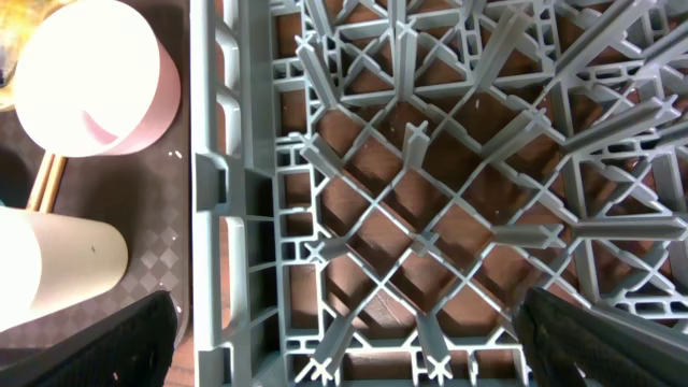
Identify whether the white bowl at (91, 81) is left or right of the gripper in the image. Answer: For the white bowl at (91, 81), it's left.
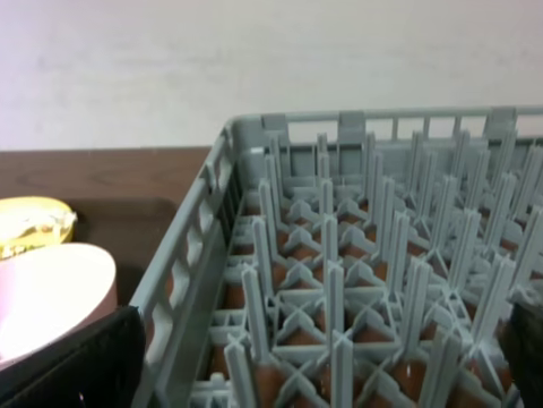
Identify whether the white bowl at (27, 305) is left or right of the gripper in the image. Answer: For the white bowl at (27, 305), it's left.
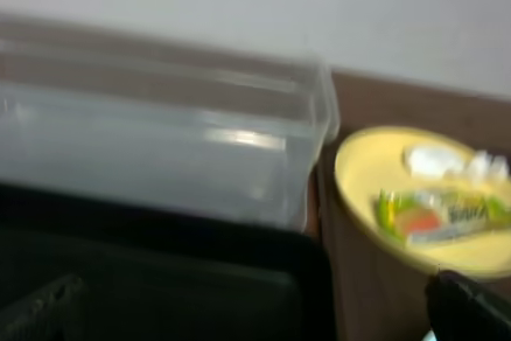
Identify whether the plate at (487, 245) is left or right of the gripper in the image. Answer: For the plate at (487, 245), it's right.
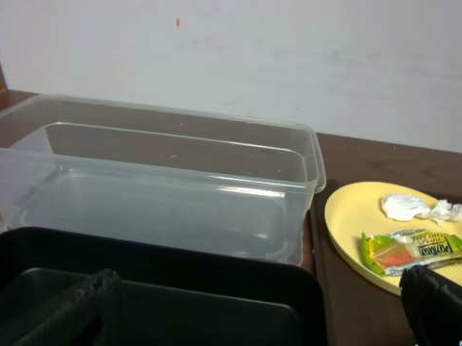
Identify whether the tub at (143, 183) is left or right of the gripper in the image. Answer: For the tub at (143, 183), it's left.
